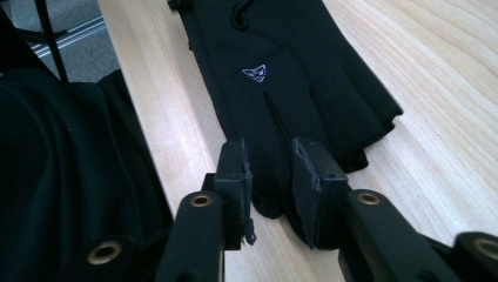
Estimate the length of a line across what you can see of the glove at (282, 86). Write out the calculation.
Real span ≈ 10.0 cm
Edges: (217, 114), (357, 55)
Span in the image = √((357 - 217)² + (114 - 55)²) = 152 px
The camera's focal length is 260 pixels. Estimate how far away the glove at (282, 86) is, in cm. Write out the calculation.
Depth = focal length × real span / span in the image = 260 × 10.0 / 152 = 17.1 cm
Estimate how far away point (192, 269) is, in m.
0.048
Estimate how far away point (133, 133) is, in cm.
23.2
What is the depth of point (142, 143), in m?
0.227
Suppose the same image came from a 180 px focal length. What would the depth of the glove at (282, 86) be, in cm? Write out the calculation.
Depth = focal length × real span / span in the image = 180 × 10.0 / 152 = 11.8 cm
